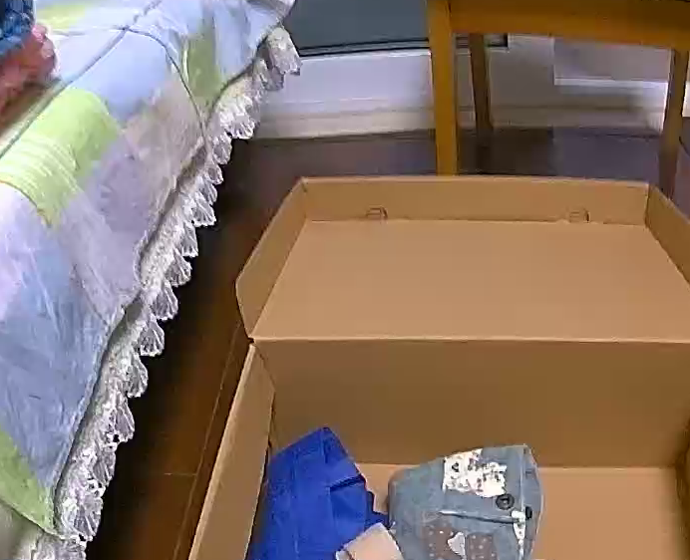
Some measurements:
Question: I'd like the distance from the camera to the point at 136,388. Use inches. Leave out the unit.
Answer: 25.0

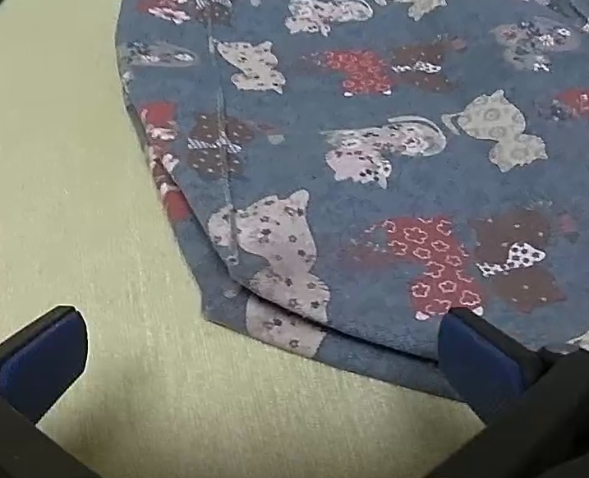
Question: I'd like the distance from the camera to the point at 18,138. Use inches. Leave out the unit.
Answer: 11.4

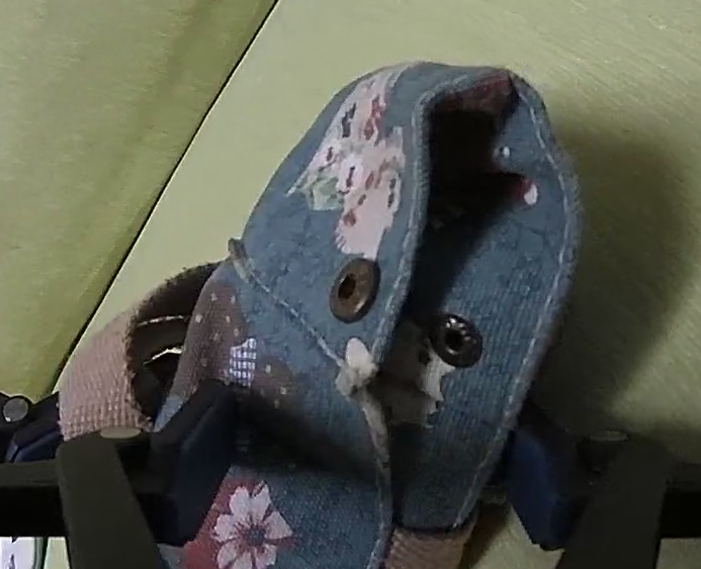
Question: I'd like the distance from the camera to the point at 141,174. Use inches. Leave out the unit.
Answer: 21.8

